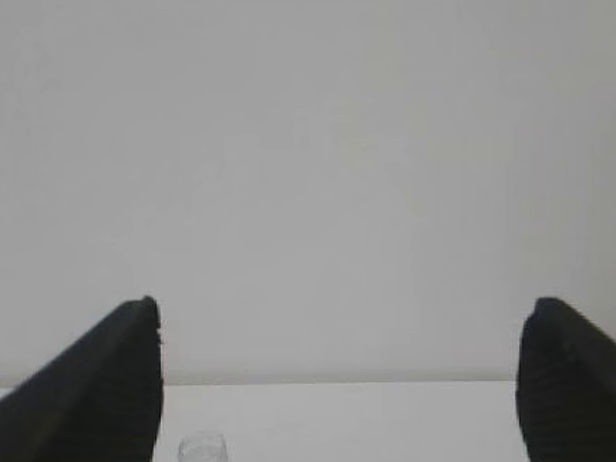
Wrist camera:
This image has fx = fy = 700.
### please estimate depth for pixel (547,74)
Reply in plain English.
The camera's distance to pixel (547,74) comes out to 61.3 centimetres.

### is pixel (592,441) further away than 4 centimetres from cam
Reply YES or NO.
YES

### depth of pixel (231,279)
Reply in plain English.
Pixel (231,279) appears at a camera distance of 72.6 centimetres.

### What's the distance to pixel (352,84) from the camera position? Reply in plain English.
The range from the camera to pixel (352,84) is 62.7 centimetres.

